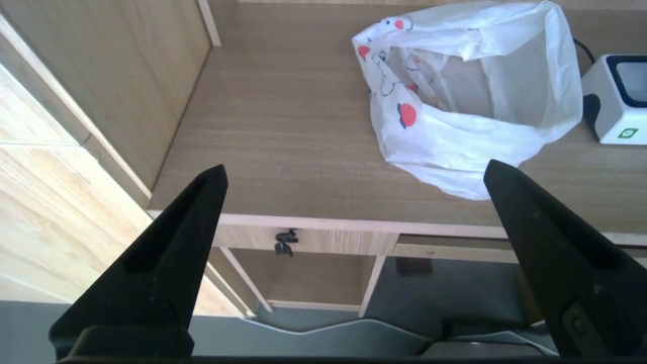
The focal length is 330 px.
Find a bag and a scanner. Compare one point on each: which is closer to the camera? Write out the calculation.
Bag: pixel (465, 91), depth ≈ 50.1 cm
Scanner: pixel (622, 96), depth ≈ 41.7 cm
Comparison: 41.7 < 50.1
Answer: scanner
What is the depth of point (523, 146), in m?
0.357
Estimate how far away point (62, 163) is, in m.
0.333
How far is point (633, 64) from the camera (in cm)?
44.2
